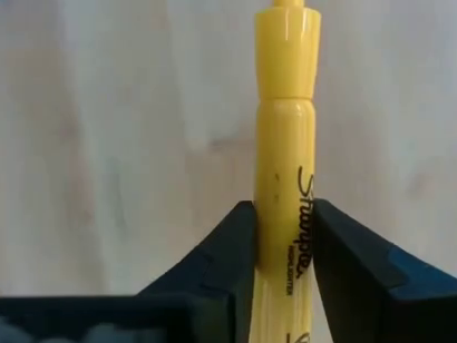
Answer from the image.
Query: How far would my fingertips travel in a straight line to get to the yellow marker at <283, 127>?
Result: 3.2 cm
